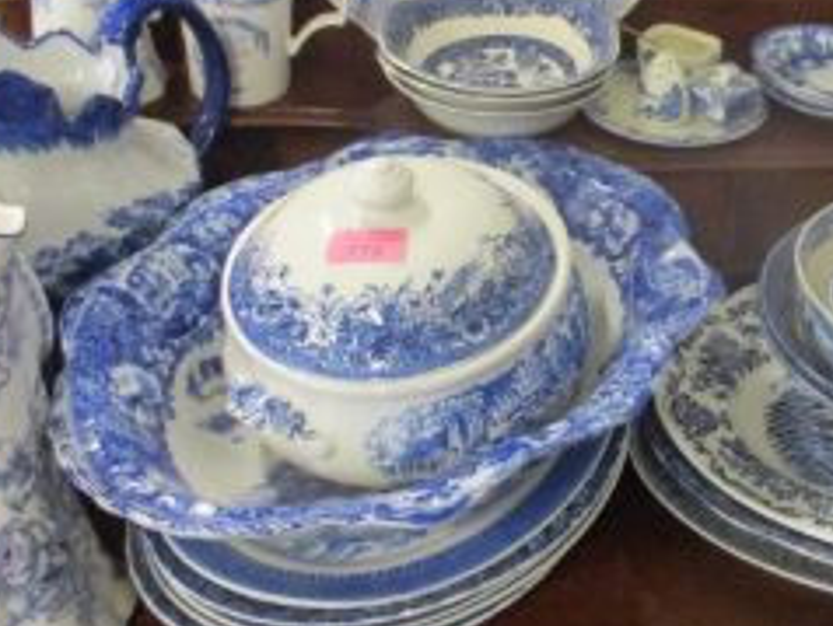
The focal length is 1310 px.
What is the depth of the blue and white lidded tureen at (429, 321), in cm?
60.5
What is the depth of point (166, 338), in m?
0.656
